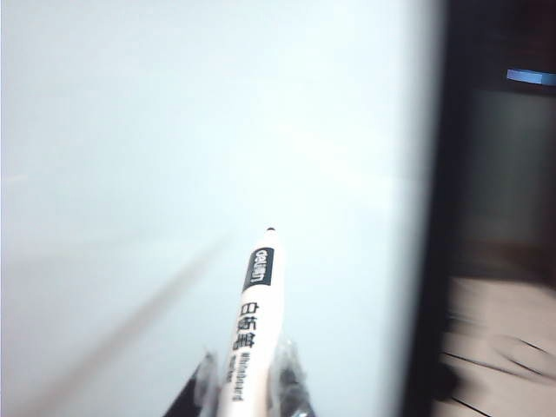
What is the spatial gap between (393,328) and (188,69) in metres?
0.209

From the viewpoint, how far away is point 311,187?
243mm

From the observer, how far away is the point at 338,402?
285 millimetres

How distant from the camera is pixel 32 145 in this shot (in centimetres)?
23.1

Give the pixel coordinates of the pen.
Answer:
[253, 313]

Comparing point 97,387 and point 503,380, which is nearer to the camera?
point 97,387

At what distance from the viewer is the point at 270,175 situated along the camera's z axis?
0.241 metres

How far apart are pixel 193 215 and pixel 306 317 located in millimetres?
102

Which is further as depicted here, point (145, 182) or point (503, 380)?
point (503, 380)

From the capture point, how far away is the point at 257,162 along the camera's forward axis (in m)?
0.239

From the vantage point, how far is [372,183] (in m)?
0.245

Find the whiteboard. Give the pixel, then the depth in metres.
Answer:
[175, 130], 0.235 metres

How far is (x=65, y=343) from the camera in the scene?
257 mm

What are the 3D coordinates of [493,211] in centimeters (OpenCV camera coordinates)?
(138.1, 2.8, 261.1)

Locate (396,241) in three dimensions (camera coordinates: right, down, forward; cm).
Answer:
(7.3, 2.2, 25.2)

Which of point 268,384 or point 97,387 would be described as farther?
point 97,387

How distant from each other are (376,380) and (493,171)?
8.597 ft

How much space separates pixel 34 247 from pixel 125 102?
0.104 metres

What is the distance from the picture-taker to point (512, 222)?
2640 mm
